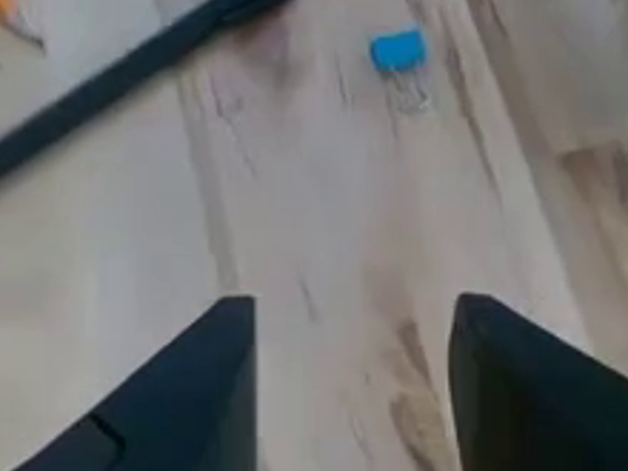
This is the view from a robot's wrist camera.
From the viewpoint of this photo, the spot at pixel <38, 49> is 28.4 centimetres away.
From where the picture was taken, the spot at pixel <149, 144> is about 27.4 centimetres away.
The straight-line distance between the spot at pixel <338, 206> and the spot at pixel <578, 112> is 7.8 centimetres.
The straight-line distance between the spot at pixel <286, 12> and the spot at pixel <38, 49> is 7.8 centimetres.
